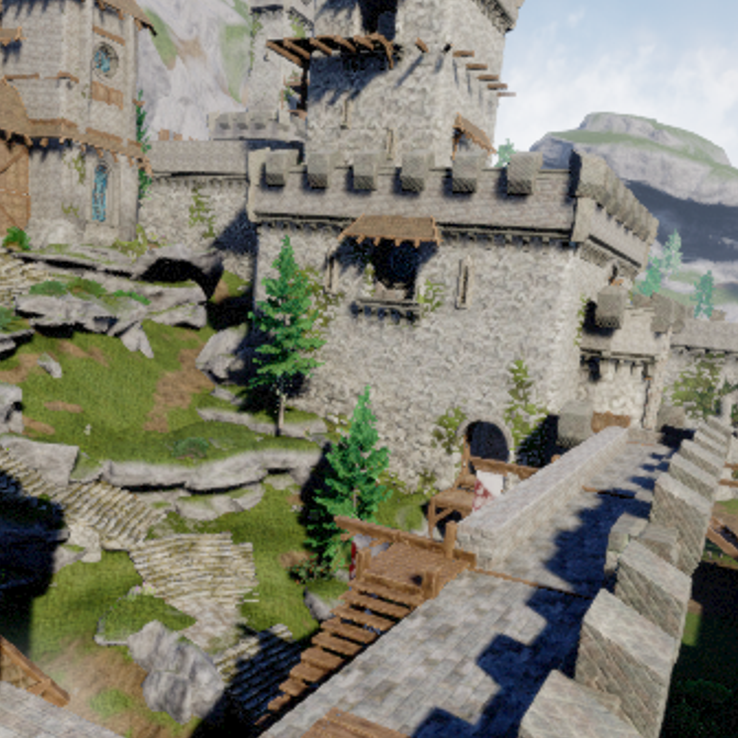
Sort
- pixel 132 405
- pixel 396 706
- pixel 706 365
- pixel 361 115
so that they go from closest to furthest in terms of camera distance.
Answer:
pixel 396 706 → pixel 132 405 → pixel 361 115 → pixel 706 365

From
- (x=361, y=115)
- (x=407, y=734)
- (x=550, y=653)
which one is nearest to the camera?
(x=407, y=734)

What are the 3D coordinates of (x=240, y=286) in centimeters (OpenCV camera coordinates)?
(-1032, -661, 5944)

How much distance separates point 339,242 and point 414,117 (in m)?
10.0

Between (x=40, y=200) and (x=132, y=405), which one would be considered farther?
(x=40, y=200)

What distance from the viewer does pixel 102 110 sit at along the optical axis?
49.7m

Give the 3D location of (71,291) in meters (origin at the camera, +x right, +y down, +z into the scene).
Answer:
(-17.92, -4.61, 44.92)

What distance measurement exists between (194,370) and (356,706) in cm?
3693

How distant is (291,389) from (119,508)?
1341 cm

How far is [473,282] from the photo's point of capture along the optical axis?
1482 inches

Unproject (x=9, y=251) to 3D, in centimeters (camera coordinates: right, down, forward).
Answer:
(-2287, -740, 4795)

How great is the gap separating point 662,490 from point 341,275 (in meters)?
28.6

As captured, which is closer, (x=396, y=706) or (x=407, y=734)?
(x=407, y=734)

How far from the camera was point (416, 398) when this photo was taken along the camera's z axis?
130 feet

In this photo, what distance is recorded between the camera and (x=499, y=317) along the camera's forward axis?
37.0m

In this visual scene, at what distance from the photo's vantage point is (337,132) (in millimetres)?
47657

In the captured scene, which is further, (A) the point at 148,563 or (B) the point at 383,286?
(B) the point at 383,286

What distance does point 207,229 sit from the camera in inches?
2504

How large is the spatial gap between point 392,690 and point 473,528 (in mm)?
5981

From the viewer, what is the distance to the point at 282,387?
3971 centimetres

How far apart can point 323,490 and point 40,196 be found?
2977 cm

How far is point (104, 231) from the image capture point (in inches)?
2005

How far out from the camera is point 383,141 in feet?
151
